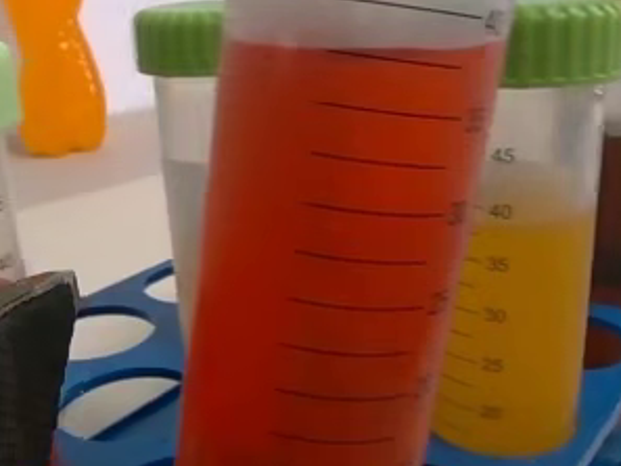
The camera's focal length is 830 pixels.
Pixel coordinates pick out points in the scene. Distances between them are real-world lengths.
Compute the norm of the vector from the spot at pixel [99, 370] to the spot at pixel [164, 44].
Around 3.0 in, point to point.
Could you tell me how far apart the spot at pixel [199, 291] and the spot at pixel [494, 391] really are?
approx 2.9 in
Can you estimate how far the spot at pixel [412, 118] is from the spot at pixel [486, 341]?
Around 3.0 in, point to point.
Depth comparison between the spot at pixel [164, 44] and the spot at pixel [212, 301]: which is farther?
The spot at pixel [164, 44] is more distant.
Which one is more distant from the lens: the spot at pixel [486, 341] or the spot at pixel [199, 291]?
The spot at pixel [486, 341] is more distant.
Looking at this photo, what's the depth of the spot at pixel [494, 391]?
It's about 5.8 in away.
